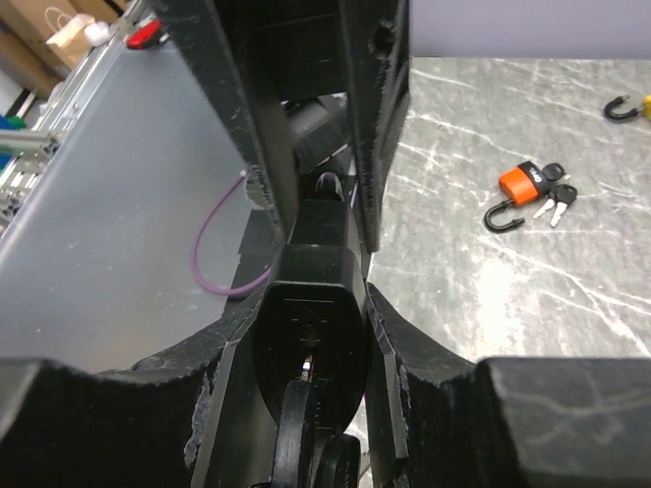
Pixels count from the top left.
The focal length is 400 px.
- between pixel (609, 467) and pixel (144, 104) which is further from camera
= pixel (144, 104)
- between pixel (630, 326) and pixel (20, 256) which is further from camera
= pixel (20, 256)
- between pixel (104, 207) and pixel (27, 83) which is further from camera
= pixel (27, 83)
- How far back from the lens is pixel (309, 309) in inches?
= 3.6
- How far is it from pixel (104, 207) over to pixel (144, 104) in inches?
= 8.2
